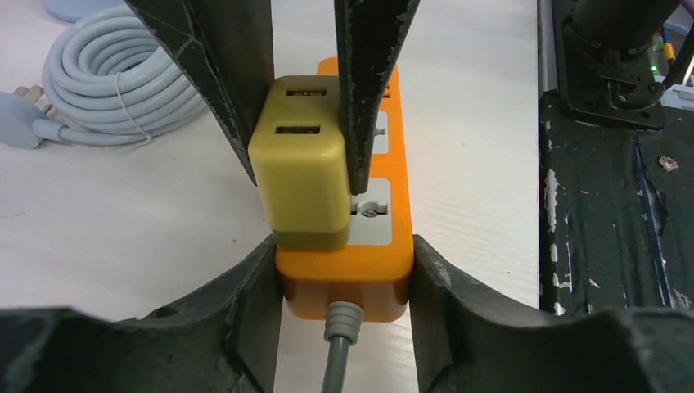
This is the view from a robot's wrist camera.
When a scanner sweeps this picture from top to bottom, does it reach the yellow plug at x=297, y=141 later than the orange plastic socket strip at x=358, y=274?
No.

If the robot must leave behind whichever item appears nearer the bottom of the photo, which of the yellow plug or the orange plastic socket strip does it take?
The yellow plug.

